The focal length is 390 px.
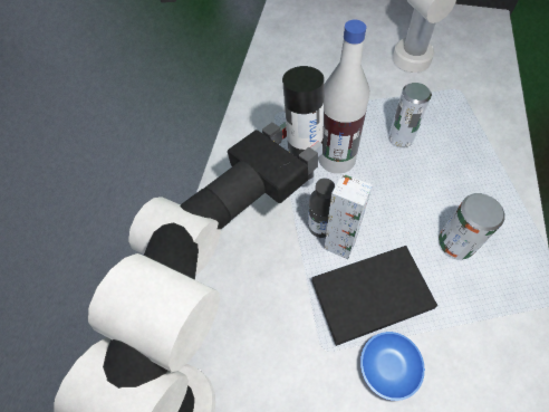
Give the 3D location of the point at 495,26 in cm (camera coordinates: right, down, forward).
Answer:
(57.7, -46.9, 96.6)

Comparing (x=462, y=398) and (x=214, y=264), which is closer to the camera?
(x=462, y=398)

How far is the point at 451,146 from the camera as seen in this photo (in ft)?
2.566

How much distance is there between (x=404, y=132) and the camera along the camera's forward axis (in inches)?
29.24

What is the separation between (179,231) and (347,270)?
28.8cm

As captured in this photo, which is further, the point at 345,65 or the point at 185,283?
the point at 345,65

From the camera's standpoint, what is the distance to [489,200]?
1.900ft

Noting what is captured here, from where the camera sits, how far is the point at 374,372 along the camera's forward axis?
1.905ft

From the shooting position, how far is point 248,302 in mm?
651

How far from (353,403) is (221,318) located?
23.6 cm

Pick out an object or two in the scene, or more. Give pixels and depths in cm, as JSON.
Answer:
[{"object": "bowl", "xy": [393, 365], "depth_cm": 58.3}, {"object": "can", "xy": [471, 226], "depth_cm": 56.6}, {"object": "box", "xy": [372, 294], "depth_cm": 62.2}]

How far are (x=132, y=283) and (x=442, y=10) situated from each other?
2.540 feet

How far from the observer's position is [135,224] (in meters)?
0.530

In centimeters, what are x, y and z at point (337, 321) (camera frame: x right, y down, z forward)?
(9.8, 17.8, 60.5)

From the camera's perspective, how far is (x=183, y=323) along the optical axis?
1.157ft

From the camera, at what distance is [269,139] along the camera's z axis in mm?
623

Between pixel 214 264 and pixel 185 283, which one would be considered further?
pixel 214 264

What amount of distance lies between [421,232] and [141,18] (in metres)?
2.131
